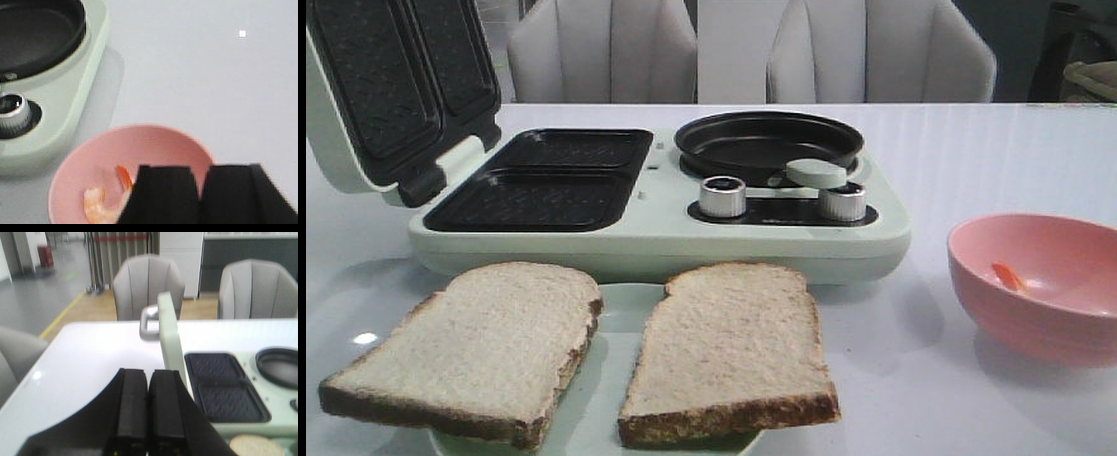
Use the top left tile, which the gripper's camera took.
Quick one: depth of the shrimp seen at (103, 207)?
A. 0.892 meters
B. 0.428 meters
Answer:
B.
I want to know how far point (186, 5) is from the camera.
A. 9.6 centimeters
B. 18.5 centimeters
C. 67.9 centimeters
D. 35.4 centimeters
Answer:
C.
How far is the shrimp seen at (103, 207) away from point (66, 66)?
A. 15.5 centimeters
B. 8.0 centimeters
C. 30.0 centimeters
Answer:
A.
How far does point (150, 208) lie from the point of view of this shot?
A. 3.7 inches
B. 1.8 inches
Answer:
A.
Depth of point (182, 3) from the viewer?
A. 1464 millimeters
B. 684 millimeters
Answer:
B.
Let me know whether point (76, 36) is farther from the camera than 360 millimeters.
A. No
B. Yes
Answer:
B.
